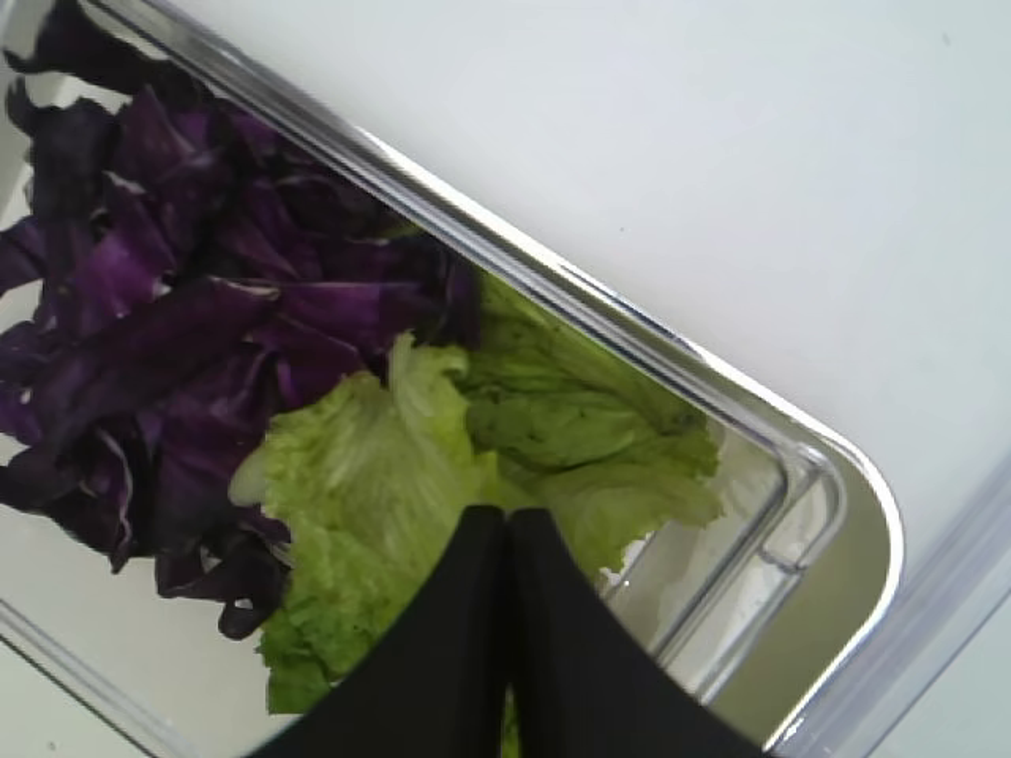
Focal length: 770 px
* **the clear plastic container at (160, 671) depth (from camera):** 9.0 in
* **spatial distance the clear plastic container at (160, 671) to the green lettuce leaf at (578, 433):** 6.0 in
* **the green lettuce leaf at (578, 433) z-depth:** 6.9 in
